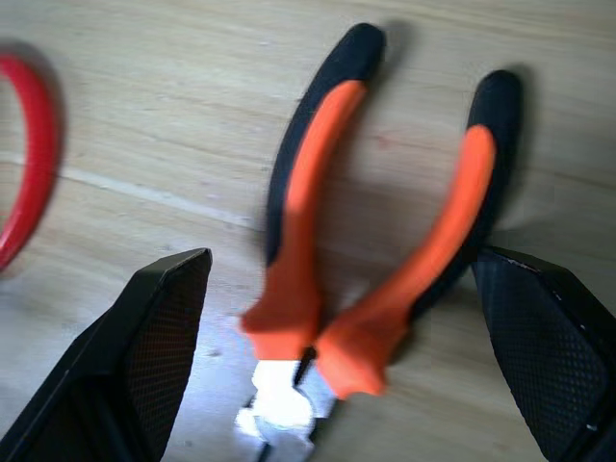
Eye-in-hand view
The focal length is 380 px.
**Question:** Depth of the spot at (377, 328) from the viewer? No need to be exact. Reply in plain English.
**Answer:** Estimated at 95mm.

**Question:** How much distance separates the camera from the spot at (251, 29)? No need to be exact. Reply in plain English.
**Answer:** Roughly 121mm from the viewpoint.

**Question:** Length of the straight line joining the spot at (249, 107) and the spot at (377, 328)? No need to be exact. Reply in plain English.
**Answer:** 77mm

**Question:** Please report the distance between the lens and the spot at (268, 358). No need to be exact. Reply in plain English.
**Answer:** Looks like 101mm.

**Question:** Could you work out the distance between the spot at (382, 195) and the spot at (340, 391)? No need to be exact. Reply in plain English.
**Answer:** Best guess: 53mm.

**Question:** Which is nearer to the camera, would you say: the spot at (249, 107) or the spot at (593, 337)? Reply in plain English.
**Answer:** The spot at (593, 337) is nearer the lens.

**Question:** Measure how far the spot at (268, 358) and the spot at (251, 29) are from each other. No need to be exact. Reply in plain English.
**Answer:** I get 100mm.

**Question:** Report the depth value at the spot at (382, 195). No need to be exact. Reply in plain English.
**Answer:** I'd say 109mm.

